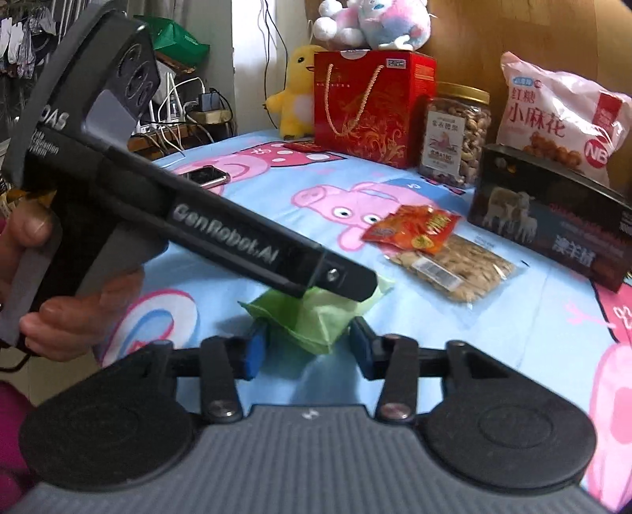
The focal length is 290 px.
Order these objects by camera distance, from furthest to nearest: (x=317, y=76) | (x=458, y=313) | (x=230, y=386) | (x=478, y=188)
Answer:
(x=317, y=76), (x=478, y=188), (x=458, y=313), (x=230, y=386)

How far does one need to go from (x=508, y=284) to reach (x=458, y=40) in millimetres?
455

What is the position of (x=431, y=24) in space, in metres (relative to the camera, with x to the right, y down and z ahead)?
(0.227, -0.430, 0.389)

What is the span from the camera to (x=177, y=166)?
1.502 feet

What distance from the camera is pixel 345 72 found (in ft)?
1.430

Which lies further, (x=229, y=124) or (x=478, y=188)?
(x=229, y=124)

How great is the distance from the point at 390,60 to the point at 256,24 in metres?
0.525

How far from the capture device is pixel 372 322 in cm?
16.7

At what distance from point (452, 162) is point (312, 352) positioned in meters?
0.363

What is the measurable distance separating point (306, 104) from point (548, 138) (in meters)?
0.450

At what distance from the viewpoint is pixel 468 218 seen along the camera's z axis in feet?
0.930

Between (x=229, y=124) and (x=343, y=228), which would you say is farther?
(x=229, y=124)

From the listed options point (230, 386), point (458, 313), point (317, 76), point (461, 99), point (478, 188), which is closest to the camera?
point (230, 386)

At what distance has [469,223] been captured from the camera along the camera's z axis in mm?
279

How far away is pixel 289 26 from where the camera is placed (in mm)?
644

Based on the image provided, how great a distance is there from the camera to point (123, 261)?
0.106 metres

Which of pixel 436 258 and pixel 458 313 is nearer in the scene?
pixel 458 313

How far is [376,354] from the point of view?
0.314 feet

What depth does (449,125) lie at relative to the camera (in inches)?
14.08

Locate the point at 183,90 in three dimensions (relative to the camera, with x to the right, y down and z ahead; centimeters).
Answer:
(-38.1, -49.8, 73.5)

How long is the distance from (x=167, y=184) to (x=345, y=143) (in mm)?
476

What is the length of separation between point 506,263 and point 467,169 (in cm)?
22.8

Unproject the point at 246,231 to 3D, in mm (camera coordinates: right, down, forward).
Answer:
(-21, -8, 95)
